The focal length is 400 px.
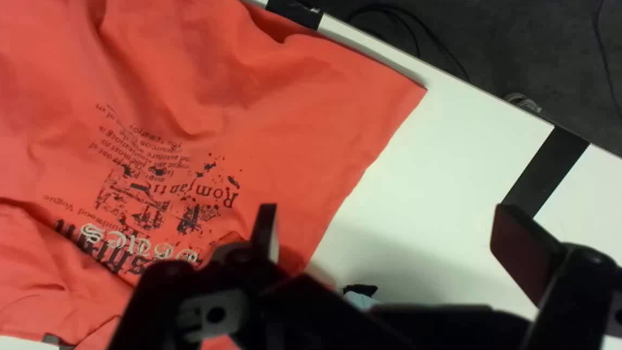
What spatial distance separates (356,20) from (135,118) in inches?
36.63

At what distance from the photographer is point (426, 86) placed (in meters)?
0.389

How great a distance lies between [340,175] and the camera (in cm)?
43.0

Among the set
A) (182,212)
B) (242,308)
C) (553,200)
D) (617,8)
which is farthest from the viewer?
(617,8)

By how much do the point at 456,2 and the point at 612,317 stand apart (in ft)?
3.899

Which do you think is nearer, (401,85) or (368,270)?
(401,85)

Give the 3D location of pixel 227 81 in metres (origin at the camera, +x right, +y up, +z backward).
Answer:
(-0.076, 0.085, -0.361)

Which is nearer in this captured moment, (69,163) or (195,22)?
(195,22)

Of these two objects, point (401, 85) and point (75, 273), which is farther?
point (75, 273)

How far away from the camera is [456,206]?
461mm

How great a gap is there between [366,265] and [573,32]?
1111 millimetres

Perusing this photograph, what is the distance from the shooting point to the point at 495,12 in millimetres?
1138

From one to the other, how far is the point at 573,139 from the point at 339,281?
1.015 ft

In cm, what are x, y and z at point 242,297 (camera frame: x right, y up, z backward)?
(-1.8, -3.3, -10.7)

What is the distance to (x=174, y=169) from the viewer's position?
385 millimetres

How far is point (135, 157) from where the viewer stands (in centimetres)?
38.1

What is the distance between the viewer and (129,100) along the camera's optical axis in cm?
33.9

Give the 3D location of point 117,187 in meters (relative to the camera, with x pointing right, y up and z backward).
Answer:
(-0.205, -0.014, -0.419)

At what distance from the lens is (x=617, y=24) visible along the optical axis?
3.829 feet

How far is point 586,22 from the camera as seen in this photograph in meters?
1.160

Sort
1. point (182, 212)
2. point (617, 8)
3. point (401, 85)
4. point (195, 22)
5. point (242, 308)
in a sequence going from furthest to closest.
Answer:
point (617, 8), point (182, 212), point (401, 85), point (195, 22), point (242, 308)

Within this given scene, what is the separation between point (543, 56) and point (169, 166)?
1223 mm

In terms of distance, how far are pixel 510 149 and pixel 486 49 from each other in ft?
2.915
